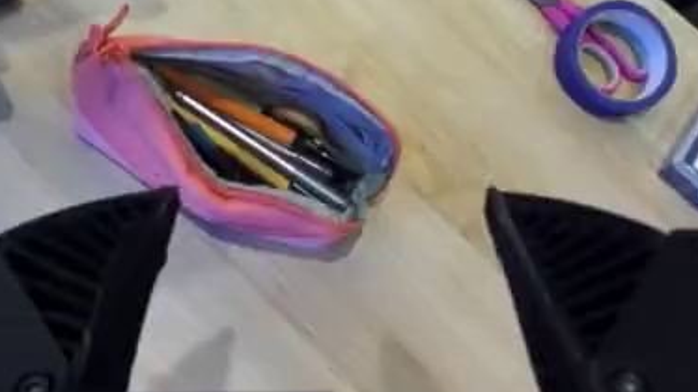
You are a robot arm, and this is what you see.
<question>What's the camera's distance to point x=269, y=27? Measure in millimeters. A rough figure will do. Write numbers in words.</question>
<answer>Five hundred thirty-three millimetres</answer>
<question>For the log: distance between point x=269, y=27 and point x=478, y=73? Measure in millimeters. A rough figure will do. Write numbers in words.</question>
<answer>One hundred seventy-six millimetres</answer>
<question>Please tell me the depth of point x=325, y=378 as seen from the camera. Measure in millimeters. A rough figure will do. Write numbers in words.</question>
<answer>Four hundred seventy-three millimetres</answer>
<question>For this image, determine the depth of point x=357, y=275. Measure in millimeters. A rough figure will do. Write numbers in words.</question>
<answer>Four hundred ninety-six millimetres</answer>
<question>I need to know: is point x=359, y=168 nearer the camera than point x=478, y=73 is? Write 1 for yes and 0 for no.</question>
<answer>1</answer>
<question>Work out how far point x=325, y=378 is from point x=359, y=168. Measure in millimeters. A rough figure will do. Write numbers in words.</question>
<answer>One hundred forty-four millimetres</answer>
